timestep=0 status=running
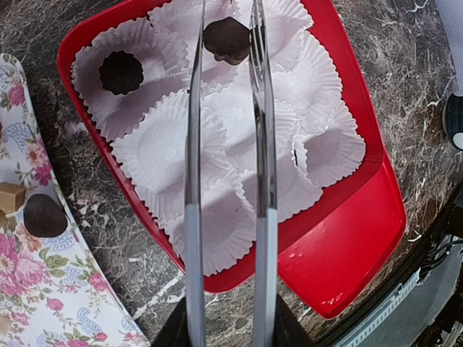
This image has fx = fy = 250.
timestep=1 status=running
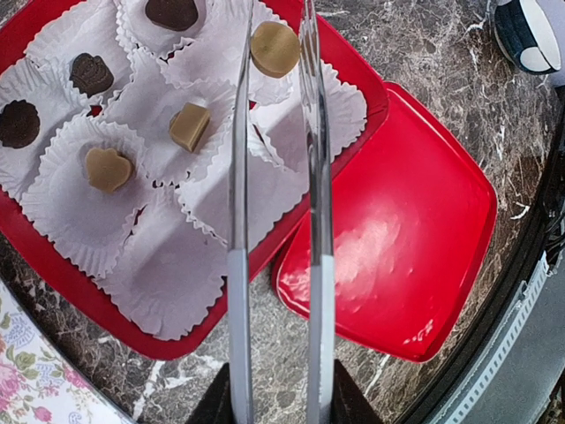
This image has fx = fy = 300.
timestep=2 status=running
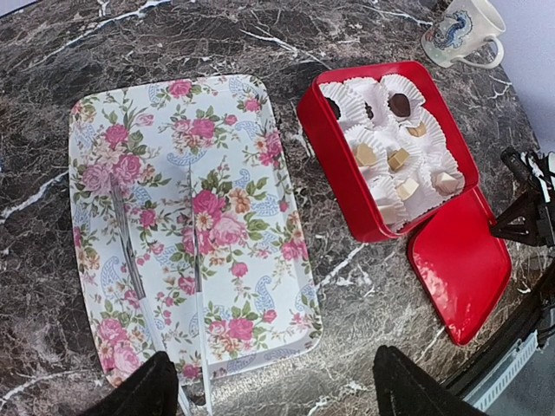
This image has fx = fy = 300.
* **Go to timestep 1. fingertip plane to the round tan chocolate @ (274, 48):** 2.8 inches
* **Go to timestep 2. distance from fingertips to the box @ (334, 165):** 9.3 inches
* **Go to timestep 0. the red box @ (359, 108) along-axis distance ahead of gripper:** 4.9 inches
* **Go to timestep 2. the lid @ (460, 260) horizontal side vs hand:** Right
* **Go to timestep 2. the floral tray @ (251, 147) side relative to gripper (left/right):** Left
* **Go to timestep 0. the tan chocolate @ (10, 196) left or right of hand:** Left
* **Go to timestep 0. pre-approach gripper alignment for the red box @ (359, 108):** Right 4.2 inches, up 2.5 inches
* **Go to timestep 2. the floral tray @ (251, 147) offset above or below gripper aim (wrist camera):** Up 0.9 inches
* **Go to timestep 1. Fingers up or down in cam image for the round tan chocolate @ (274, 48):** Up
